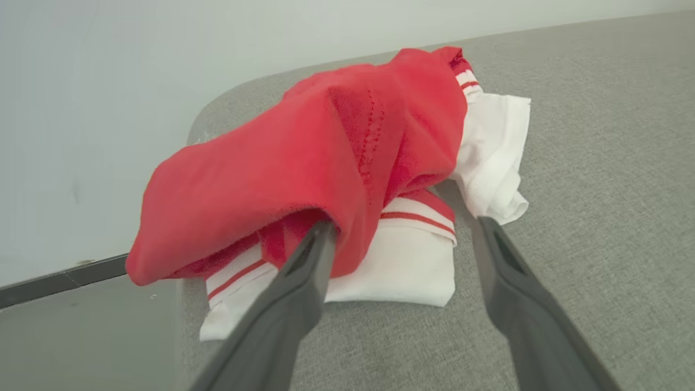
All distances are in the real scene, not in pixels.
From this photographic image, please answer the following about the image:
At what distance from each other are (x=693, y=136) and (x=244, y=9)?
0.46m

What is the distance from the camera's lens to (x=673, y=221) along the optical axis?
0.632 feet

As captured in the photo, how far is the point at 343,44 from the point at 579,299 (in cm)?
40.7

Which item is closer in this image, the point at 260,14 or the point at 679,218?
the point at 679,218

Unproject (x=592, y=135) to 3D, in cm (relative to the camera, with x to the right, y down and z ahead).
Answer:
(19.4, -4.8, 25.7)

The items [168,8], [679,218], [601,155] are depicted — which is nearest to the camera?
[679,218]

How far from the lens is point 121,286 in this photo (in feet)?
1.99

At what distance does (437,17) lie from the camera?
1.497 ft

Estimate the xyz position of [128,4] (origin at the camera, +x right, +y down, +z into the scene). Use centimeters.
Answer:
(-23.0, -20.2, 39.9)

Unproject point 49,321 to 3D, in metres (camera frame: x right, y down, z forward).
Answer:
(-0.468, 0.199, 0.575)

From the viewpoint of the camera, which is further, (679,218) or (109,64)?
(109,64)

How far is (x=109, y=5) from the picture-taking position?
396 millimetres

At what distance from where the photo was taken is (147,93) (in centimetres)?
47.7

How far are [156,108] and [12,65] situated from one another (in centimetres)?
14.7

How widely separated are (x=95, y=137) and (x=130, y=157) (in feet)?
0.16

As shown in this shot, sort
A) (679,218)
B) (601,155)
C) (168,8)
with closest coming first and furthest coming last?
(679,218) < (601,155) < (168,8)

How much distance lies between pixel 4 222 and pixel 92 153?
218 mm

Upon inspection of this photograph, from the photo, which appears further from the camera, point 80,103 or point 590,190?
point 80,103

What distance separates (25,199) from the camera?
22.05 inches

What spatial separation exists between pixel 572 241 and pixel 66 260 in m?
0.80

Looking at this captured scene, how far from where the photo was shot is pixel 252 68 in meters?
0.47

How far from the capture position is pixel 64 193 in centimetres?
56.6

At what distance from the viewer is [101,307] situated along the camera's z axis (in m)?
0.58
